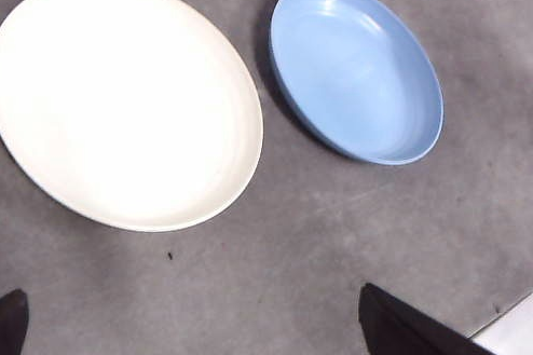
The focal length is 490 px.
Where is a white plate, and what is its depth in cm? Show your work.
Pixel: (124, 101)
Edges: (11, 13), (239, 196)
Apparent size = √((239 - 11)² + (196 - 13)²) = 292 px
Real size ≈ 20.2 cm
Depth = focal length · real size / apparent size = 490 · 20.2 / 292 = 33.9 cm
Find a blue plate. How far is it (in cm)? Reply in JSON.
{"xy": [356, 69], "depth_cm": 49.6}
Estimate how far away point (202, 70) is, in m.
0.406
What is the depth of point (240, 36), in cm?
45.2
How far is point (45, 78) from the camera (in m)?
0.348
